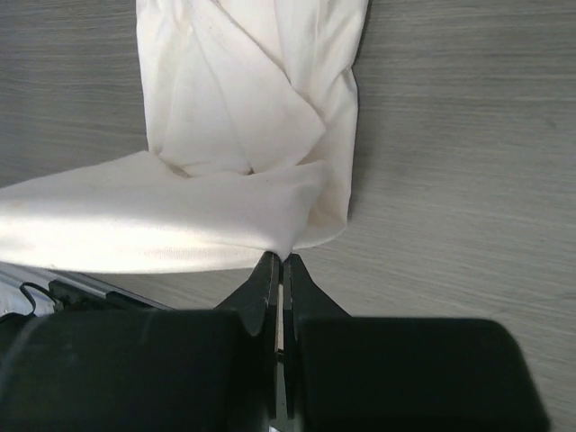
Q1. Which is closer to the camera if you compare the cloth near 180,225 and the surface at 490,38? Use a full sentence.
A1. Of the two, the cloth near 180,225 and the surface at 490,38, the one nearest the camera is the cloth near 180,225.

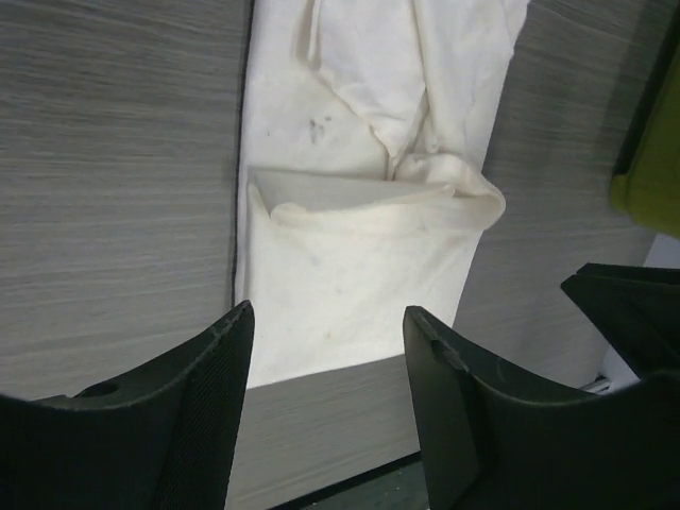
Q2. Which is closer to the camera if you compare the surface at 421,465 and the surface at 526,61? Use a full sentence.
A2. Of the two, the surface at 421,465 and the surface at 526,61, the one nearest the camera is the surface at 526,61.

